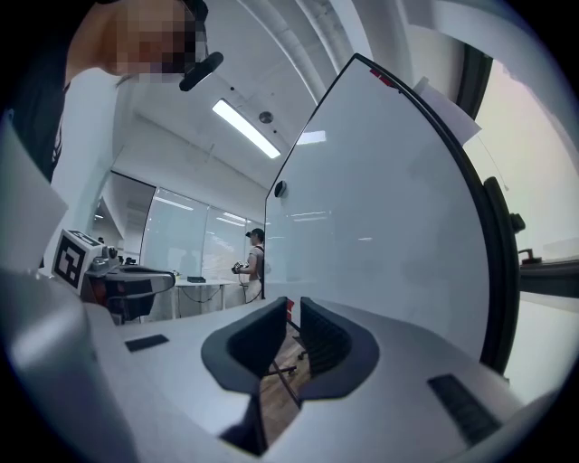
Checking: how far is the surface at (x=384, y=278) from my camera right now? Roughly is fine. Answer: Maybe 0.22 meters.
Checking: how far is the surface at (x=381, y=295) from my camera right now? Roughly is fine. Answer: Maybe 0.21 meters.
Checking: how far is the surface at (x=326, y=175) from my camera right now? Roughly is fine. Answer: Maybe 0.42 meters.
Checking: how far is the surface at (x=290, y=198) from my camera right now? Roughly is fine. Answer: Maybe 0.69 meters.
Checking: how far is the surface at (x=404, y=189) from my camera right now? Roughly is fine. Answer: Maybe 0.19 meters.
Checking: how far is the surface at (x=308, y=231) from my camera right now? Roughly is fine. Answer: Maybe 0.50 meters.
